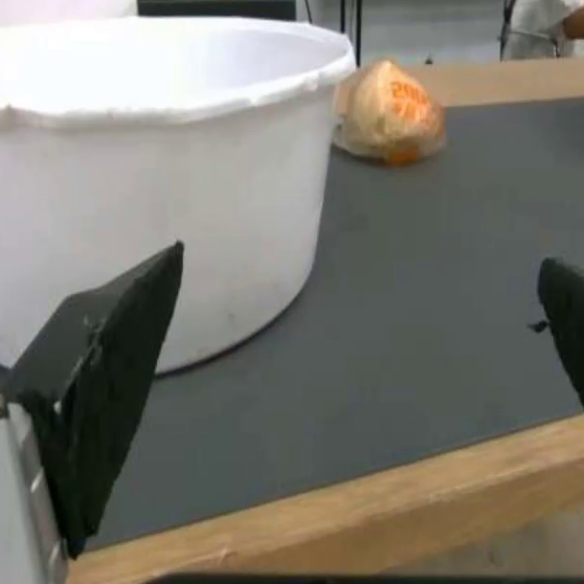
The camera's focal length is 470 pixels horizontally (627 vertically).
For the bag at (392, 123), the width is 8.4 centimeters.
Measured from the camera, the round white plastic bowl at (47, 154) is 14.1 centimeters away.
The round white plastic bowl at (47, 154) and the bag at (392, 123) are 28.5 centimeters apart.
